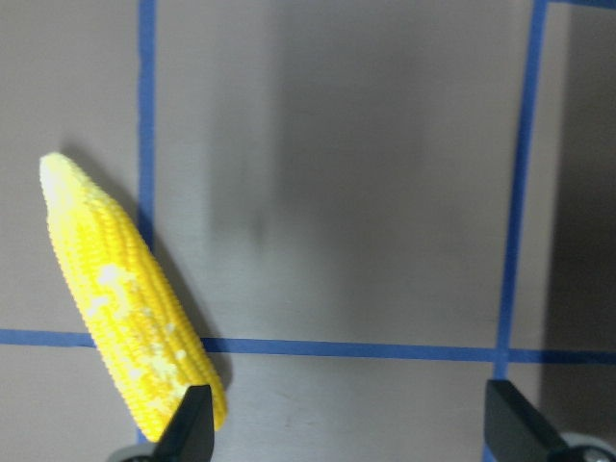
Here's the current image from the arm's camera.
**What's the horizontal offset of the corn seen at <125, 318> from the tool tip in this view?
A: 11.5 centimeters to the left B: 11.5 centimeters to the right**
A

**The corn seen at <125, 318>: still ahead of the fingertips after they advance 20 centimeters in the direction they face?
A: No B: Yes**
A

